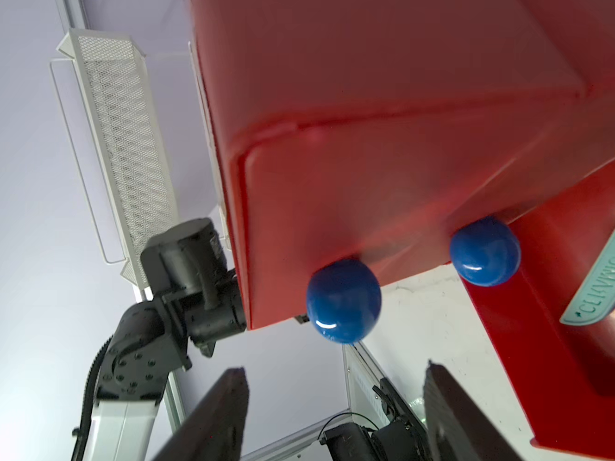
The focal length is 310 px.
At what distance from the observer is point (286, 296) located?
5.75 inches

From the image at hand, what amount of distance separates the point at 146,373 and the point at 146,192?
0.266m

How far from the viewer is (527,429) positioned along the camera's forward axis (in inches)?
11.47

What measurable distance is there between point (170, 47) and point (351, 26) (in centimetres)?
60.2

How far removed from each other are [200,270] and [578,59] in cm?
31.3

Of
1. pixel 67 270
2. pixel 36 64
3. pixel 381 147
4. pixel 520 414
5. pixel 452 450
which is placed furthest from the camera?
pixel 67 270

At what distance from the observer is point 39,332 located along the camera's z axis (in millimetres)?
600

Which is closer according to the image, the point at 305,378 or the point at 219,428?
the point at 219,428

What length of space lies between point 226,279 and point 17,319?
48.2cm

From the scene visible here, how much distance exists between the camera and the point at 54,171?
1.768ft

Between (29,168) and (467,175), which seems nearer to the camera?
(467,175)

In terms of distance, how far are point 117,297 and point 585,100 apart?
2.333ft

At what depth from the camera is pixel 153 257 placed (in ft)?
1.038

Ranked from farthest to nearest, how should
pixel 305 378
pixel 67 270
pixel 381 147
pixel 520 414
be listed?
pixel 305 378, pixel 67 270, pixel 520 414, pixel 381 147

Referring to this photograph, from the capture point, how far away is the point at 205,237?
320 millimetres

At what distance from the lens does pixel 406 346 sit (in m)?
0.489

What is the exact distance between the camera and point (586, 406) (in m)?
0.205

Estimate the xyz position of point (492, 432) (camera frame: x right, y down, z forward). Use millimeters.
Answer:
(40, 40, 67)

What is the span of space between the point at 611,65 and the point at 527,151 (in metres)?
0.023

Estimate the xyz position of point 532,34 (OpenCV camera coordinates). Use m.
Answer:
(0.048, -0.039, 0.060)

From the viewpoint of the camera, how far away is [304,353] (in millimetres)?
798

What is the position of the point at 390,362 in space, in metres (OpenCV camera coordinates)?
(0.149, 0.216, 0.559)

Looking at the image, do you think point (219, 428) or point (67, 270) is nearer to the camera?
point (219, 428)
